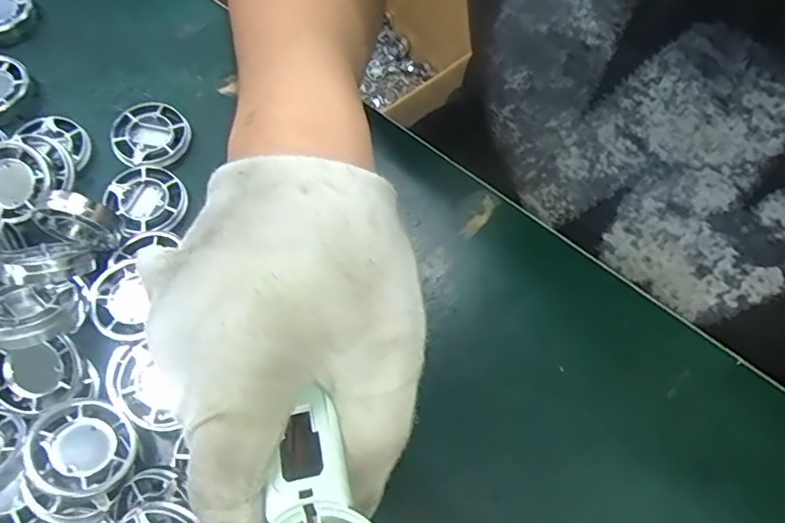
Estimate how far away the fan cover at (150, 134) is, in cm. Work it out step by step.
Endpoints: (109, 134), (192, 134)
Real size ≈ 4.3 cm
Size in pixels = 192 - 109 = 83 px
Focal length ≈ 590 px
Depth = focal length × real size / size in pixels = 590 × 4.3 / 83 = 30.6 cm
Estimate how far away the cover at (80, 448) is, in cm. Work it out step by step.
Endpoints: (23, 449), (137, 449)
Real size ≈ 4.4 cm
Size in pixels = 137 - 23 = 114 px
Depth = focal length × real size / size in pixels = 590 × 4.4 / 114 = 22.8 cm
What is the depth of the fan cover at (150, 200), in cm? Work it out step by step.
Endpoints: (102, 200), (188, 200)
Real size ≈ 4.2 cm
Size in pixels = 188 - 102 = 86 px
Depth = focal length × real size / size in pixels = 590 × 4.2 / 86 = 28.8 cm
